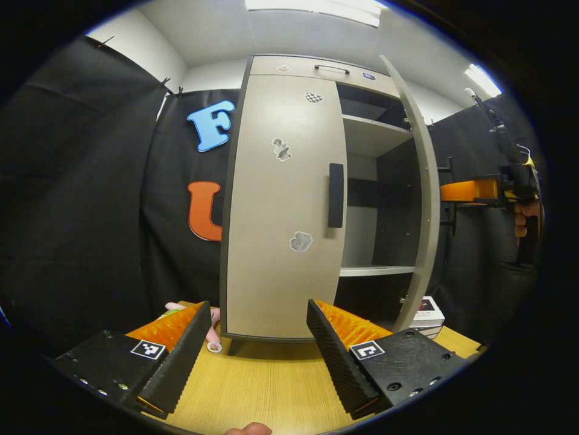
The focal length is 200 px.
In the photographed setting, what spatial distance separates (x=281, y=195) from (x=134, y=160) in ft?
2.15

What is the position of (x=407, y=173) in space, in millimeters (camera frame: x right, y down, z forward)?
(347, -144, 472)

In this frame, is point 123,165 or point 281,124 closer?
point 281,124

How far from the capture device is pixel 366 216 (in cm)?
67.4

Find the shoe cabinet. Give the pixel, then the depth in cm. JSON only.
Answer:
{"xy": [297, 199], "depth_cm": 37.0}

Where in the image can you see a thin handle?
(332, 68)

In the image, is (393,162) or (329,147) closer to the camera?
(329,147)

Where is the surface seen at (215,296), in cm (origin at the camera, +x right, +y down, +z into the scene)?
(-31.9, 39.9, 74.4)

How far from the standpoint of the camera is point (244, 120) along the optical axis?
364 mm

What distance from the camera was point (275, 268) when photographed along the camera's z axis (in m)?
0.36

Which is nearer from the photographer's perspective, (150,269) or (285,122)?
(285,122)

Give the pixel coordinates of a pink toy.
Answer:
(211, 333)

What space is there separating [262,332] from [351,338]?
363 millimetres

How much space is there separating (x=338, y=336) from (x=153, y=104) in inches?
41.77

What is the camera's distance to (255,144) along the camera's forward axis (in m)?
0.37

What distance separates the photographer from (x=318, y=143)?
1.242 feet

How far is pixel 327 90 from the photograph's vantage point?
39.0 centimetres

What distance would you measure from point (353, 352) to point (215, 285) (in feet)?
2.63

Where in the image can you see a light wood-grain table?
[266,380]

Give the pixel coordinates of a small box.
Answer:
[428, 317]

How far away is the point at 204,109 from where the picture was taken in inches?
29.79

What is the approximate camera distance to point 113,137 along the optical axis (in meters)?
0.42
